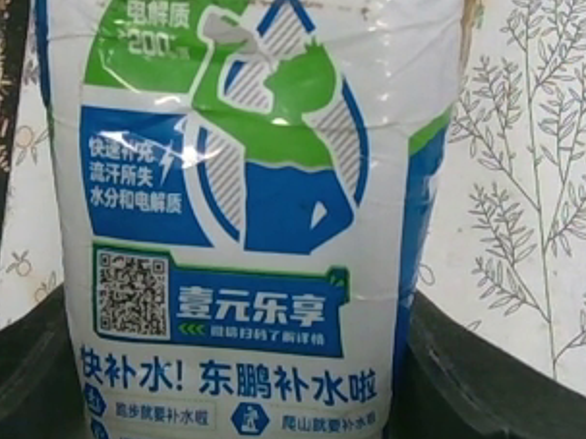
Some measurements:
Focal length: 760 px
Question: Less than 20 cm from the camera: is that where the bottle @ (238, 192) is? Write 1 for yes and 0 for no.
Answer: 1

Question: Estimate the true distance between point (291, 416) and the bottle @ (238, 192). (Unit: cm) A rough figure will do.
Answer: 3 cm.

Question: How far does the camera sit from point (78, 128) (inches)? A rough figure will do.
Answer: 4 in.

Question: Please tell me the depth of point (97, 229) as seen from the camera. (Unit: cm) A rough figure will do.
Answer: 9 cm.

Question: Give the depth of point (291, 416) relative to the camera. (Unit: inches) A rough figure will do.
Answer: 4 in.

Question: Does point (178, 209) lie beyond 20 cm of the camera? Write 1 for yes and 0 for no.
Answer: 0

